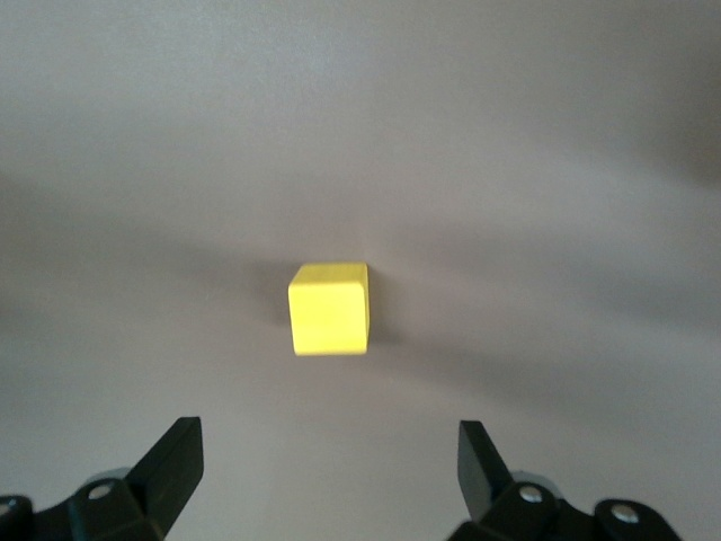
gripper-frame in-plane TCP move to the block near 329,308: 10 millimetres to the left, 23 millimetres up.
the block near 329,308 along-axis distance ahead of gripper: 122 millimetres.
